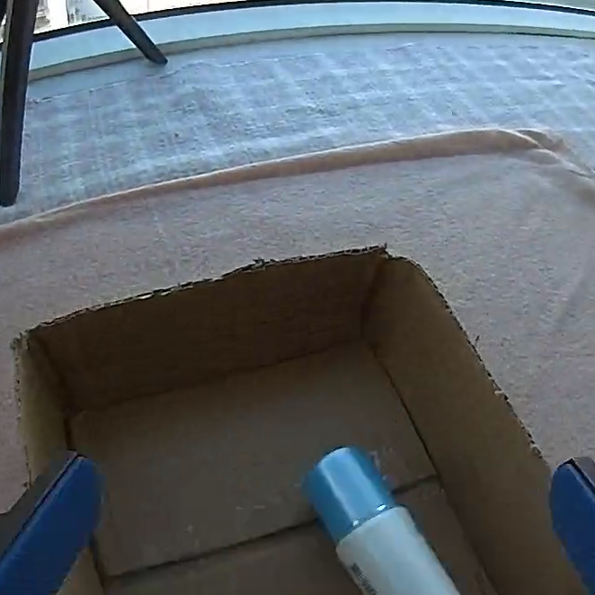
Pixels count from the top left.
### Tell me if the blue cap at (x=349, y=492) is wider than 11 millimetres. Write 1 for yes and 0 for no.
1

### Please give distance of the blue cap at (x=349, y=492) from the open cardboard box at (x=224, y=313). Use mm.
85

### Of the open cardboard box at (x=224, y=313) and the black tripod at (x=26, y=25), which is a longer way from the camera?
black tripod

